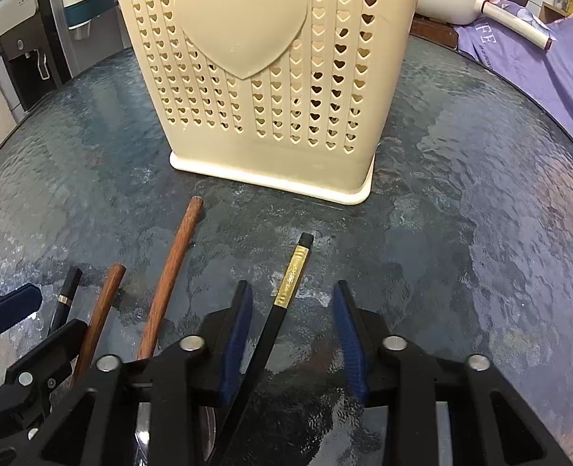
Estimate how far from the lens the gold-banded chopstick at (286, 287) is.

Its depth is about 130 mm.

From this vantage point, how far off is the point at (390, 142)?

I'd say 199 mm.

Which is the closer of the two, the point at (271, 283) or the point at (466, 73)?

Should be the point at (271, 283).

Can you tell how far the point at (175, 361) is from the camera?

About 71 mm from the camera.

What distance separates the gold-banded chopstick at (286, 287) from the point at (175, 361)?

Straight line: 68 mm.

